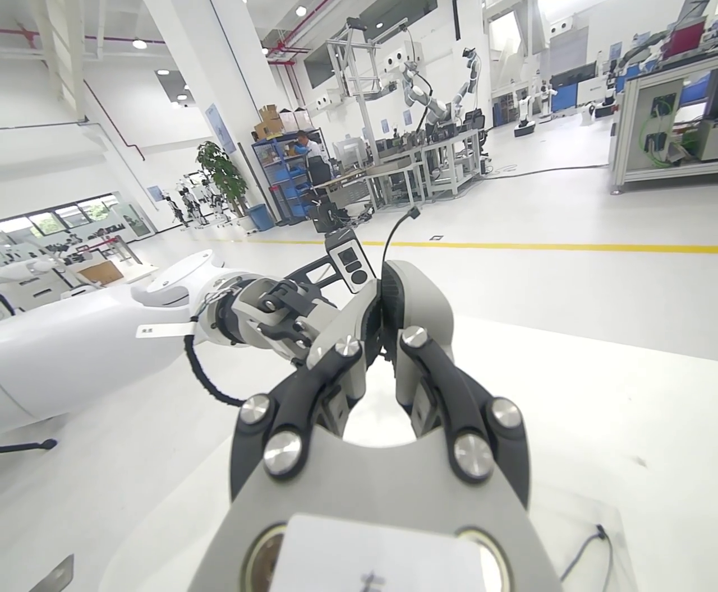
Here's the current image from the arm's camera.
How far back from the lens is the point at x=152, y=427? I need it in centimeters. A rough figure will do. 146 cm
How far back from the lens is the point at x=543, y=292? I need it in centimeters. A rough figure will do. 157 cm
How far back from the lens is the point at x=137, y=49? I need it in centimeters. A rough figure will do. 495 cm
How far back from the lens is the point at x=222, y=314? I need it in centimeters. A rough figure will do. 22 cm
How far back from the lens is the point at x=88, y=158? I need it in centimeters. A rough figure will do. 500 cm
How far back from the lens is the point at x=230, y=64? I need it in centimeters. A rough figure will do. 400 cm
